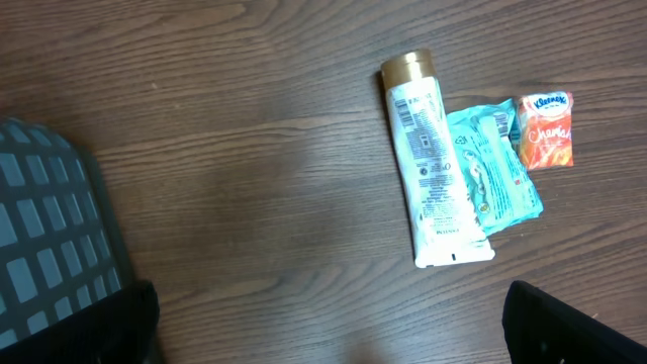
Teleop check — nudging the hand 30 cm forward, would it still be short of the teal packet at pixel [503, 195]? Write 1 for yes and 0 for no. 0
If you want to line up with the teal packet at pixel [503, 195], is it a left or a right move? Right, that's it.
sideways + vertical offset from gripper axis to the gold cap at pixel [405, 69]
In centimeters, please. In gripper coordinates, pointing the fingers straight at the gold cap at pixel [405, 69] calls for a shift of 7.3 cm right and 3.4 cm up.
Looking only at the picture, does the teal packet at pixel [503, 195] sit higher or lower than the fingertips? The teal packet at pixel [503, 195] is higher in the picture.
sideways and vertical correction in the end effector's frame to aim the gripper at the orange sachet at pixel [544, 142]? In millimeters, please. You'd move 211 mm right and 30 mm down.
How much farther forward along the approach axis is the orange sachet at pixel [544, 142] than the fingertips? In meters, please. Roughly 0.228 m ahead of the tips.
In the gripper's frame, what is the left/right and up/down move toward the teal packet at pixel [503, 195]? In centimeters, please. It's 17.5 cm right and 7.9 cm down in the gripper's frame.
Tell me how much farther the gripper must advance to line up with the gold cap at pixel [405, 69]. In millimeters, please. It's 240 mm.
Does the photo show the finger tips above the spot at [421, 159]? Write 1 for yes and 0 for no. 0.
